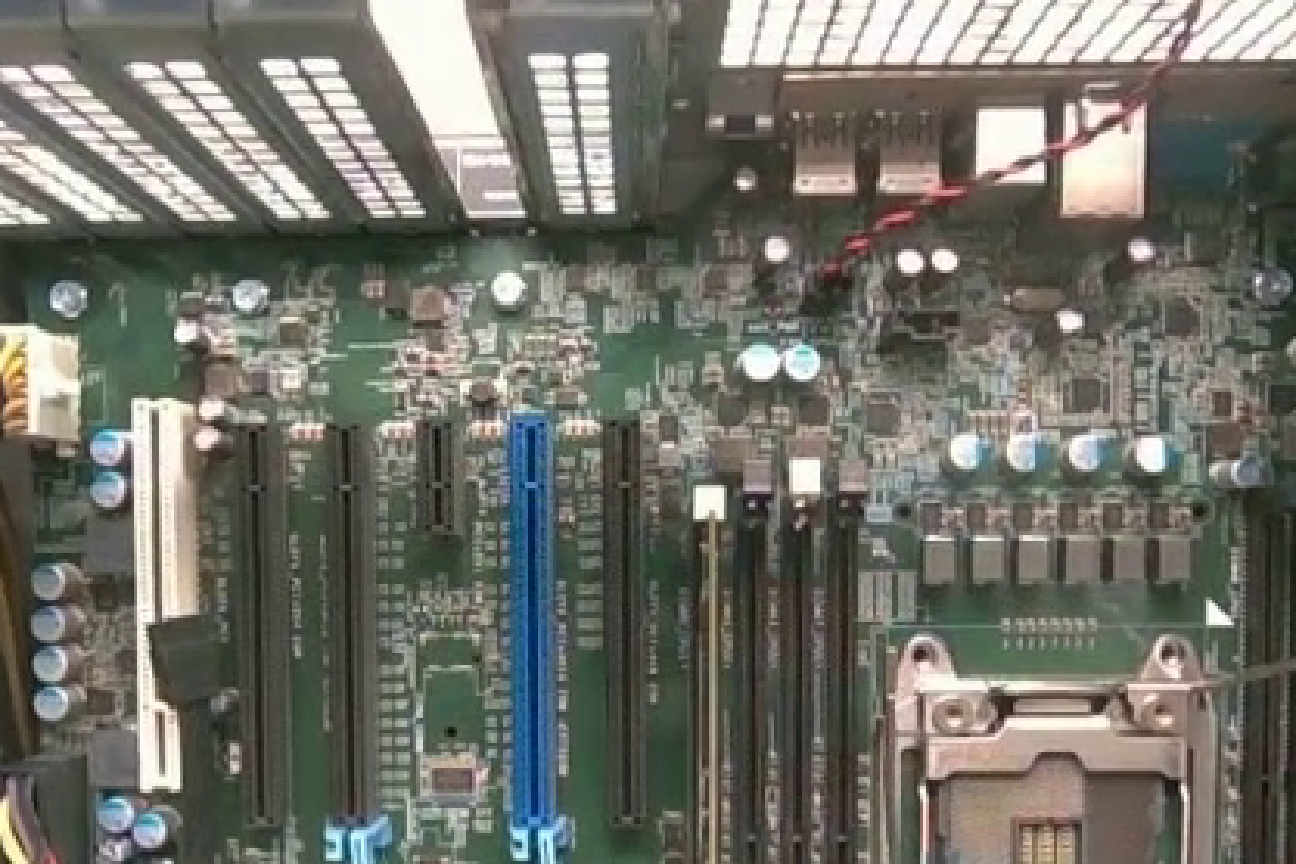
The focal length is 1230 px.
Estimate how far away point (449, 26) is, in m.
0.174
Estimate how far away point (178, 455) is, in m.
0.268
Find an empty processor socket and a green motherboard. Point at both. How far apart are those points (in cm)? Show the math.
Empty processor socket: pixel (1039, 850), depth ≈ 27.7 cm
Green motherboard: pixel (439, 762), depth ≈ 28.1 cm
Offset across the image ≈ 13.8 cm
Depth offset = 28.1 − 27.7 = 0.4 cm
Total distance = √(offset across the image² + depth offset²) = √(13.8² + 0.4²) = 13.8 cm
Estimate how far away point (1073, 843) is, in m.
0.277
